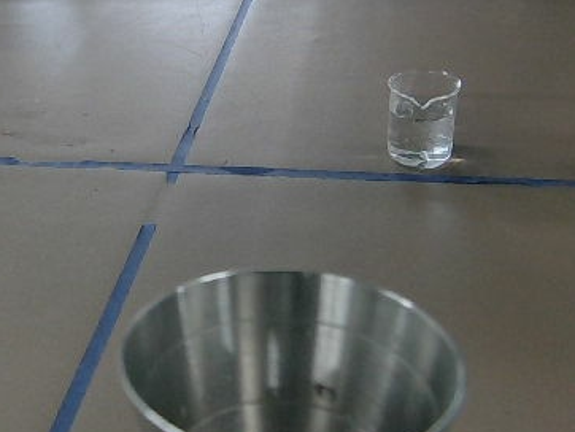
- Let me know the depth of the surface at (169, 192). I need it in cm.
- It's roughly 53.2cm from the lens.
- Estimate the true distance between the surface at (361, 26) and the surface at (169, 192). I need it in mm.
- Best guess: 339mm.
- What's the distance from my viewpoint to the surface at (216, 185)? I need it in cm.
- The depth is 53.8cm.
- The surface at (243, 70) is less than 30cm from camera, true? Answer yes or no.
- no
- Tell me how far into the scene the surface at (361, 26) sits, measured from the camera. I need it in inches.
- That's 30.2in.
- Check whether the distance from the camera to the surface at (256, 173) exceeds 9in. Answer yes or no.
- yes
